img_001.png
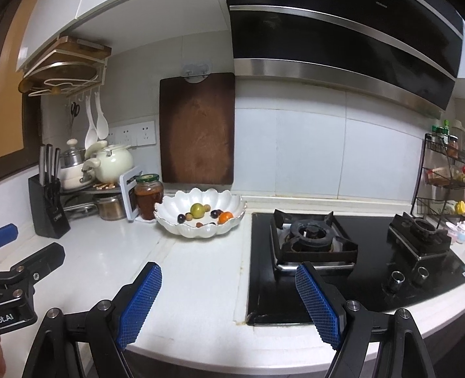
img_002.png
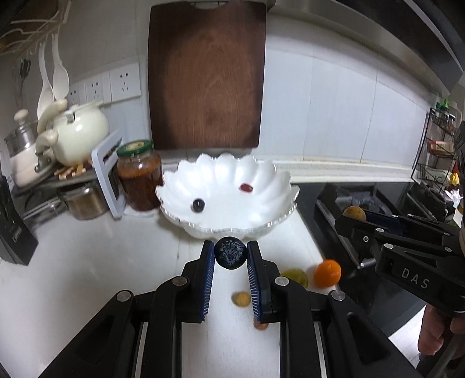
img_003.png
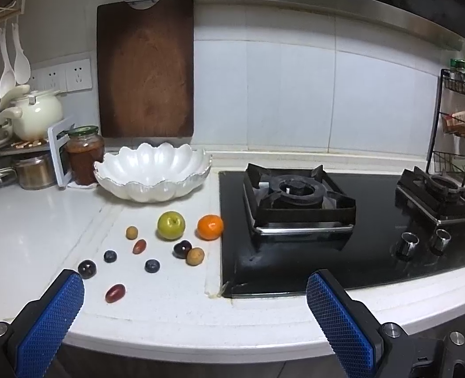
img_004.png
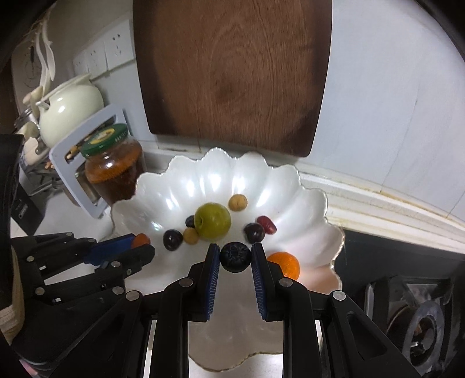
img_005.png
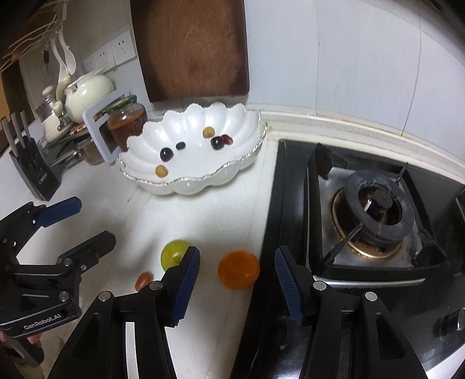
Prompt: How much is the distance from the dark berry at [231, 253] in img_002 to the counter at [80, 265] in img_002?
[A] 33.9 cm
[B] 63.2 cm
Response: [A] 33.9 cm

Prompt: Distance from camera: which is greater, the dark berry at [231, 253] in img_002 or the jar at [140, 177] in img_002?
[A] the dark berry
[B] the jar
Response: [B] the jar

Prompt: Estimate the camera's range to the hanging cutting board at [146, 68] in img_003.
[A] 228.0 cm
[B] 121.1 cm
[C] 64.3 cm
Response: [C] 64.3 cm

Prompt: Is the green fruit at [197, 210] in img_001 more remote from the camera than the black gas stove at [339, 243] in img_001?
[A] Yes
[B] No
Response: [A] Yes

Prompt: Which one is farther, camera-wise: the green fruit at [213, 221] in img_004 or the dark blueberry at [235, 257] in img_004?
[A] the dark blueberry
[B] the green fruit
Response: [B] the green fruit

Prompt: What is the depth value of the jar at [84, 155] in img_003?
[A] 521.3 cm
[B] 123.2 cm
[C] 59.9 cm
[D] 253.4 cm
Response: [C] 59.9 cm

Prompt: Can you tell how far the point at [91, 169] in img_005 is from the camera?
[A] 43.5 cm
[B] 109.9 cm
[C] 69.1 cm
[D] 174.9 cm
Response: [A] 43.5 cm

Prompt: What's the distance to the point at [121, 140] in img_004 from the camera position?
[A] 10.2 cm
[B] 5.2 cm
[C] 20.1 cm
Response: [C] 20.1 cm

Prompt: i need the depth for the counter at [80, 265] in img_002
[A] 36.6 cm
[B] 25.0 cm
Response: [B] 25.0 cm

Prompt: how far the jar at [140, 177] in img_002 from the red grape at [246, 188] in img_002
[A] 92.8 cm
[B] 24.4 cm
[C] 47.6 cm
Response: [B] 24.4 cm

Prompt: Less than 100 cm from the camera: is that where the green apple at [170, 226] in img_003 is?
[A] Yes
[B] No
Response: [A] Yes

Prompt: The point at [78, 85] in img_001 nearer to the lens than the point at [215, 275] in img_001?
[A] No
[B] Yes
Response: [A] No

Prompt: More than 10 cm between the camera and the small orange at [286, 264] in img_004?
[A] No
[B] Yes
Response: [B] Yes

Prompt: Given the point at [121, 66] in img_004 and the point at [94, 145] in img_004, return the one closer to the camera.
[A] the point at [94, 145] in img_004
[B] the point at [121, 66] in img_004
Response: [A] the point at [94, 145] in img_004

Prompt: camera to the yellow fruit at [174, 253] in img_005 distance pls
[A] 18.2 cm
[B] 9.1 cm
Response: [A] 18.2 cm

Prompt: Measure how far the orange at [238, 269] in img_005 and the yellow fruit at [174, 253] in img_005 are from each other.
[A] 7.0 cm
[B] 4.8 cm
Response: [A] 7.0 cm

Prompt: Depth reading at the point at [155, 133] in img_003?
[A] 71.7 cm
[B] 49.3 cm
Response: [A] 71.7 cm

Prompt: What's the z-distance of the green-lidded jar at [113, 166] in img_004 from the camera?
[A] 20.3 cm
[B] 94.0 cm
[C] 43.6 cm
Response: [A] 20.3 cm

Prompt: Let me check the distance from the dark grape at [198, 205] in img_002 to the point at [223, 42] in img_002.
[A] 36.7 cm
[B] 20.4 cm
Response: [A] 36.7 cm

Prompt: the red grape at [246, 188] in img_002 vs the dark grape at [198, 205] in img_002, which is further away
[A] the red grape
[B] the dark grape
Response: [A] the red grape

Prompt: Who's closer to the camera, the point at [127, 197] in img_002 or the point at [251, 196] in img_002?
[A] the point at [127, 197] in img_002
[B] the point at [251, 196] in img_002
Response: [A] the point at [127, 197] in img_002

